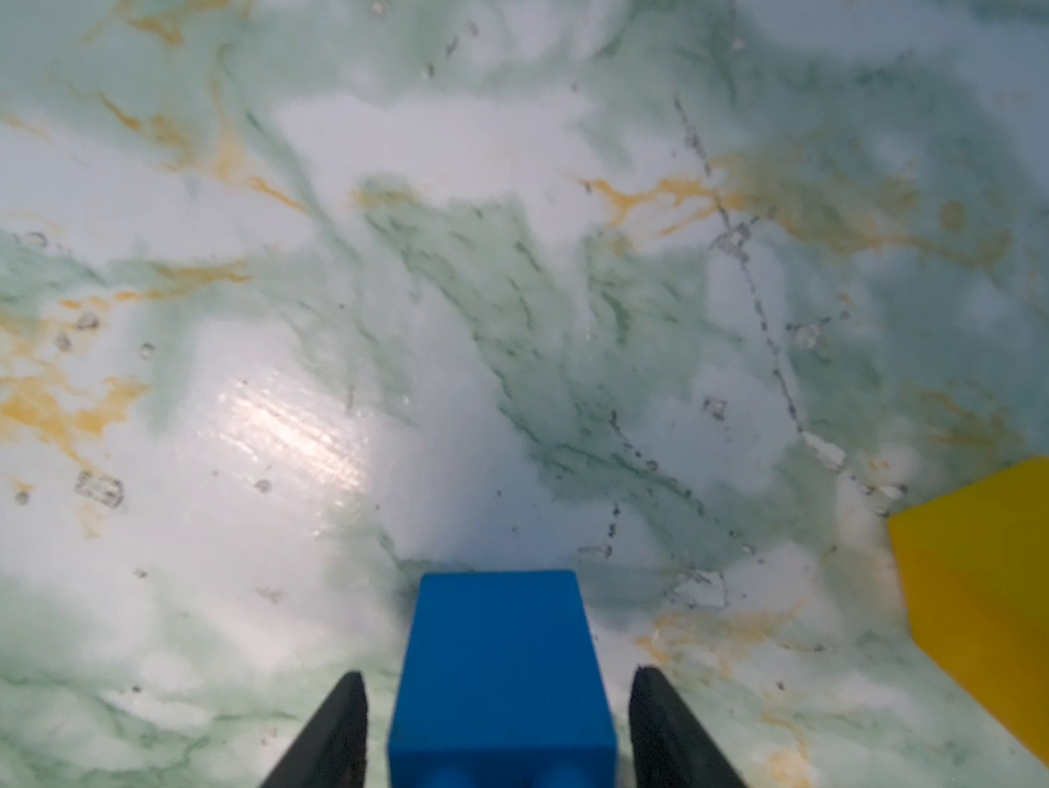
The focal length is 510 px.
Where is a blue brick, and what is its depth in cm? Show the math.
Location: (499, 748)
Endpoints: (392, 723), (612, 723)
Apparent span = 612 - 392 = 220 px
Real span ≈ 3.1 cm
Depth = focal length × real span / apparent span = 510 × 3.1 / 220 = 7.2 cm
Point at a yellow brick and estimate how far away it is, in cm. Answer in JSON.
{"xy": [1041, 564], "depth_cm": 8.4}
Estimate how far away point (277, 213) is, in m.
0.087
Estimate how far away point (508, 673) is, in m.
0.080
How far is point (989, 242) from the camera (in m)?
0.091
